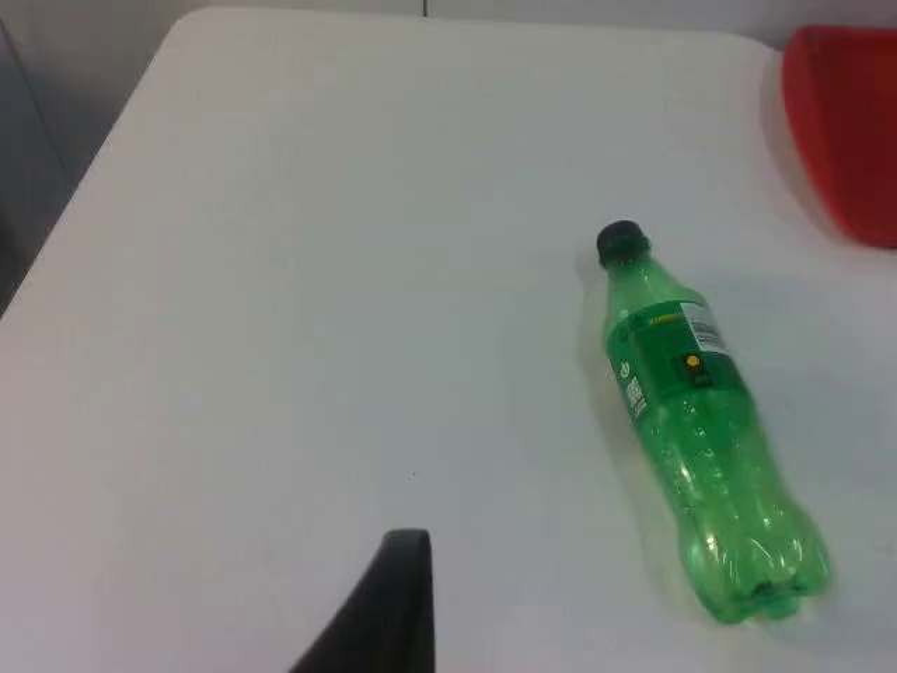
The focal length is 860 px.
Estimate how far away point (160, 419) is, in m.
0.478
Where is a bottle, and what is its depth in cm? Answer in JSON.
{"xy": [751, 553], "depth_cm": 38.5}
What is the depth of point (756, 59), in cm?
71.1
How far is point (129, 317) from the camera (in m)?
0.525
